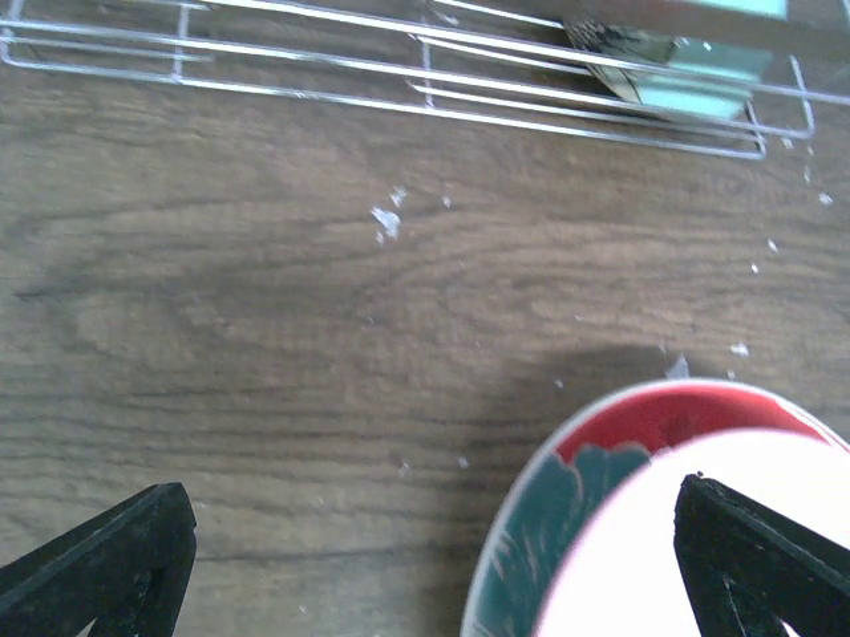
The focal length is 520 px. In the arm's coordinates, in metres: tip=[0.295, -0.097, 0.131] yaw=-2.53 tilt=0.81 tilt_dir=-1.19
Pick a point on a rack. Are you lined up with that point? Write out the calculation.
Rack: pixel (485, 63)
Where the gripper would land if lowered straight down: (362, 513)
Gap right in the picture ≈ 0.059 m
Gap up in the picture ≈ 0.239 m
Picture right, in the arm's axes = (cos(yaw), sin(yaw)) = (cos(-2.53), sin(-2.53)) = (-0.819, -0.574)
Picture up, in the arm's axes = (-sin(yaw), cos(yaw)) = (0.574, -0.819)
Move = gap right * picture right + gap up * picture up = 0.059 * (-0.819, -0.574) + 0.239 * (0.574, -0.819) = (0.089, -0.230) m
Goal = tip + move = (0.295, -0.097) + (0.089, -0.230) = (0.384, -0.327) m
Length of the move = sqrt(0.089^2 + (-0.230)^2) = 0.247 m
Lined up (within 0.02 m)? 0.247 >= 0.02, so no
